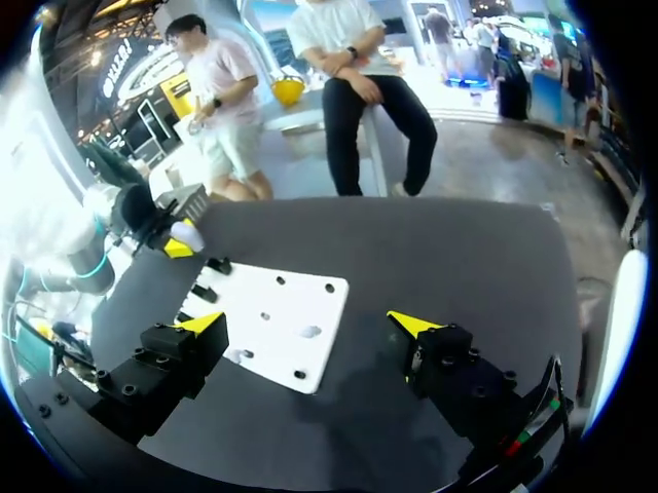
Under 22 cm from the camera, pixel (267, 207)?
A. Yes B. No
B.
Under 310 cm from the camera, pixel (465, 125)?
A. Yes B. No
A.
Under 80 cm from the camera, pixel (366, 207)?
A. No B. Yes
B.
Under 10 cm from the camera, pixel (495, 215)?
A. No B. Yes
A.
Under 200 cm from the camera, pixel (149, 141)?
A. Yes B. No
B.
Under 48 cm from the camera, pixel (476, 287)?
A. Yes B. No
A.
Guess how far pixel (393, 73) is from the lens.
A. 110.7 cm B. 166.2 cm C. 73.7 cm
C.
